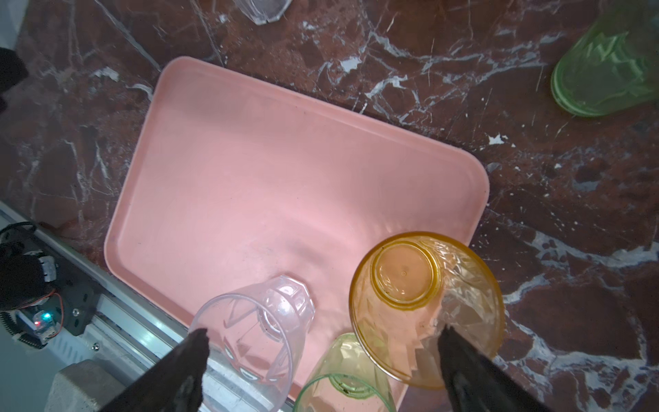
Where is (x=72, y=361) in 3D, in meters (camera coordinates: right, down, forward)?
(-0.338, 0.197, 0.317)

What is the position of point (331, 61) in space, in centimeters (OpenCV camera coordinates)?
(1.2, -14.7, 25.1)

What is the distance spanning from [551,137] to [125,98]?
0.49m

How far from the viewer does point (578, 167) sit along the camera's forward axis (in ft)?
0.64

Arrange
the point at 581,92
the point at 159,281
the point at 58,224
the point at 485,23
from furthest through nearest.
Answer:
the point at 58,224, the point at 159,281, the point at 485,23, the point at 581,92

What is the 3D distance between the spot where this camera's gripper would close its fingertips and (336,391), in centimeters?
17.4

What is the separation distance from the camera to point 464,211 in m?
0.21

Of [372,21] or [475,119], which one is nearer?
[475,119]

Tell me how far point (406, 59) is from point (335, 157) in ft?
0.38

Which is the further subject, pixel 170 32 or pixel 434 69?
pixel 170 32

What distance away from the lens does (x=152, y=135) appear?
0.30 metres

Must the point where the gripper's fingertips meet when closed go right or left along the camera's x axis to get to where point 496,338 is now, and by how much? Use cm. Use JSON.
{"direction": "right", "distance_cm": 9.7}

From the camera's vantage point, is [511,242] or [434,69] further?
[434,69]

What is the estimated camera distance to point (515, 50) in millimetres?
210

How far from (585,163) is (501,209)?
0.234ft

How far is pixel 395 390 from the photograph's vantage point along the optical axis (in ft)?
0.71

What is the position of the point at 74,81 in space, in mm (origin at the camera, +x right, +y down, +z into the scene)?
(-363, -176, 344)

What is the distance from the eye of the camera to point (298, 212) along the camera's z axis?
0.25m

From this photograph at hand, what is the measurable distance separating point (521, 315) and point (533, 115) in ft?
0.54

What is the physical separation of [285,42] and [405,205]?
216mm

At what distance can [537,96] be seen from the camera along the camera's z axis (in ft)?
0.67

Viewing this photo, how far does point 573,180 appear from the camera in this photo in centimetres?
19.7

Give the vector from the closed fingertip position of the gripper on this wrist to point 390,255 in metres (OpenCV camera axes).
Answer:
(0.069, -0.007, 0.131)

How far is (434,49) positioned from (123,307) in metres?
0.47

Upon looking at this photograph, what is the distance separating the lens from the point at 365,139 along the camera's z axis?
236 millimetres

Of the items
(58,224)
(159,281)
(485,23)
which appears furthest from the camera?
(58,224)

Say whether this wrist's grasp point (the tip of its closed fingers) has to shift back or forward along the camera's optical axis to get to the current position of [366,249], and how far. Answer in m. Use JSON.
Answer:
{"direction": "forward", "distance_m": 0.138}
